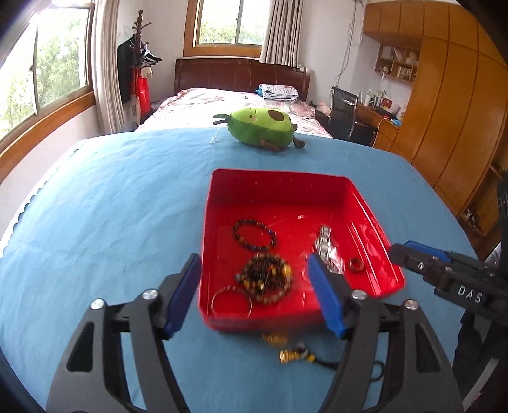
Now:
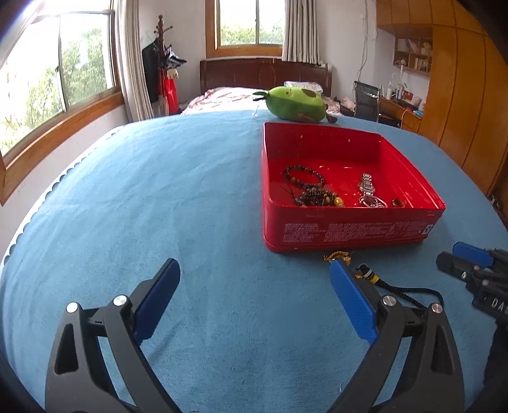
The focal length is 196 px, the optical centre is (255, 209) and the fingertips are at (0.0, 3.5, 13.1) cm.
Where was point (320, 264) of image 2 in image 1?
[257, 343]
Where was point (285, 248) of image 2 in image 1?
[224, 327]
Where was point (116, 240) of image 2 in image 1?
[77, 303]
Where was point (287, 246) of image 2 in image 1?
[225, 326]
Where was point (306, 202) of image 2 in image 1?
[250, 275]
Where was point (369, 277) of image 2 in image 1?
[305, 359]
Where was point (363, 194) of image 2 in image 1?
[317, 254]
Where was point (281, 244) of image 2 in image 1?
[218, 328]
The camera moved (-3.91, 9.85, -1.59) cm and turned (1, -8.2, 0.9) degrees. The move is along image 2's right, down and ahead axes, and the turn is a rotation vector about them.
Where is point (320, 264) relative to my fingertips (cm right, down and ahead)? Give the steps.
Same point in image 1: (257, 343)
Lens distortion: too large to triangulate
Estimated depth: about 19.9 cm
Right of the camera: about 7.2 cm
Down from the camera: about 6.1 cm
From the fingertips = (right, down, depth) - fingertips = (7.2, 6.1, 19.9) - (0.0, 3.5, 13.1) = (7.2, 2.6, 6.8) cm
Would the fingertips close on that exact spot? no
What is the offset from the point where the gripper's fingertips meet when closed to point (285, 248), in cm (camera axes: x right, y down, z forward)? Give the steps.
Same point in image 1: (224, 327)
Lens distortion: too large to triangulate
Estimated depth: about 20.6 cm
Right of the camera: about 3.3 cm
Down from the camera: about 4.3 cm
From the fingertips = (right, down, depth) - fingertips = (3.3, 4.3, 20.6) - (0.0, 3.5, 13.1) = (3.3, 0.8, 7.5) cm
Would the fingertips close on that exact spot? no
